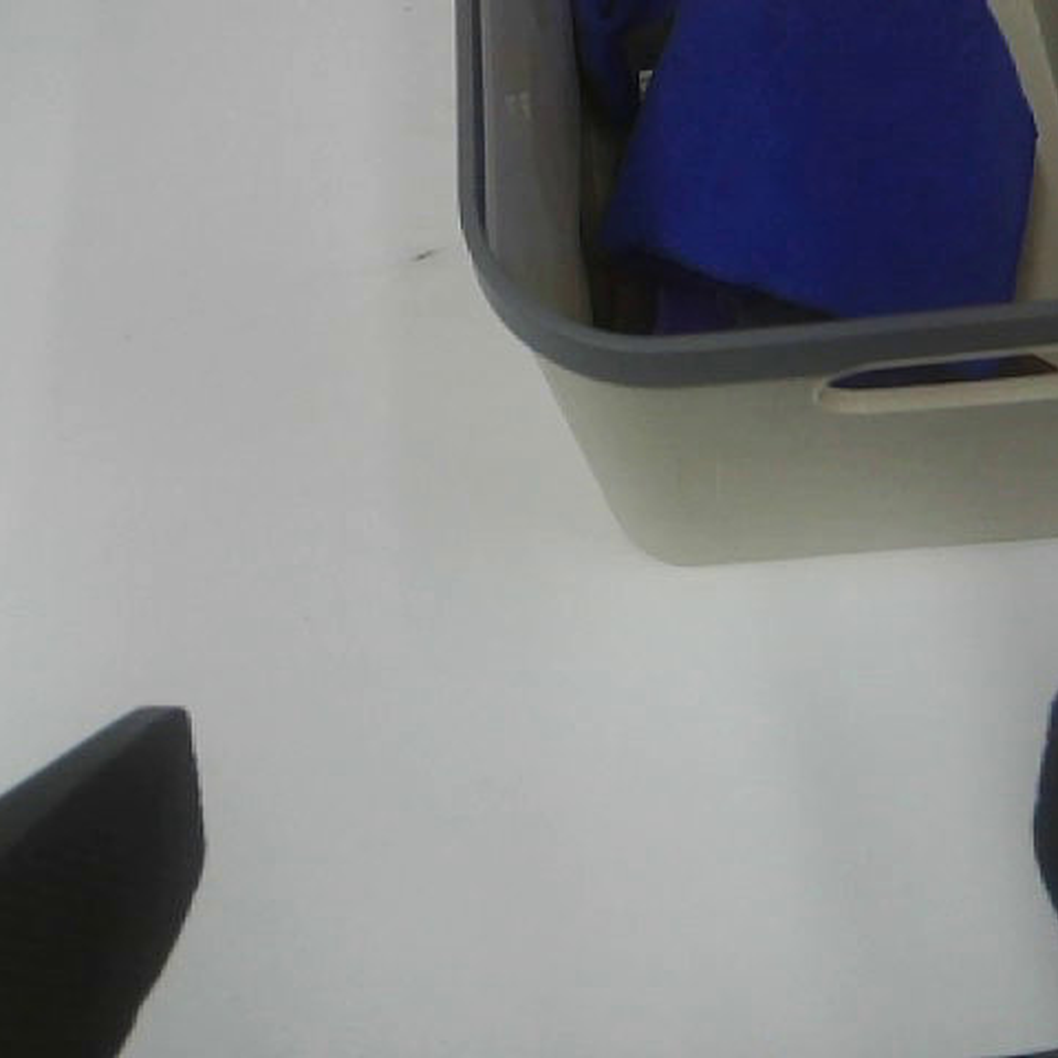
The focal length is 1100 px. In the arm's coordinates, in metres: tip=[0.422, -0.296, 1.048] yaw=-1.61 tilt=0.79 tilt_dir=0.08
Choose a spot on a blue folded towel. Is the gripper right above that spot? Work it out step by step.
Blue folded towel: at (821, 144)
Where the gripper would land: (692, 915)
Gap right in the image ≈ 0.061 m
Gap up in the image ≈ 0.269 m
Image right, in the arm's axes = (cos(yaw), sin(yaw)) = (cos(-1.61), sin(-1.61)) = (-0.039, -0.999)
Image up, in the arm's axes = (-sin(yaw), cos(yaw)) = (0.999, -0.039)
Move = gap right × image right + gap up × image up = 0.061 × (-0.039, -0.999) + 0.269 × (0.999, -0.039) = (0.266, -0.071) m
Goal = tip + move = (0.422, -0.296) + (0.266, -0.071) = (0.688, -0.367) m
Distance to move = √(0.266² + (-0.071)²) = 0.275 m
Lined up (within 0.02 m)? 0.275 ≥ 0.02, so no
